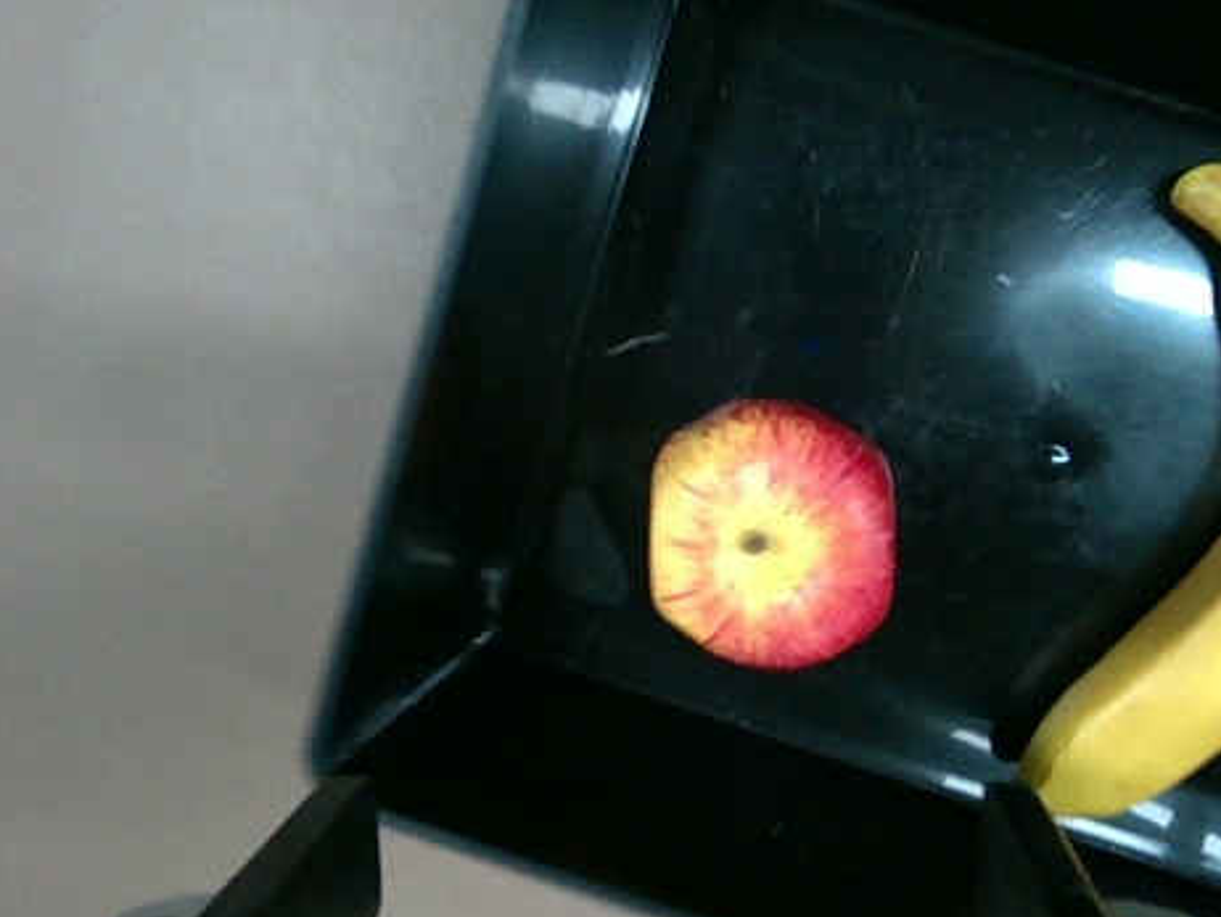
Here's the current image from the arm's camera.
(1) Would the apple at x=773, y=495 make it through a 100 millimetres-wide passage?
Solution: yes
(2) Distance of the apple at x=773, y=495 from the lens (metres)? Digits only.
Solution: 0.251
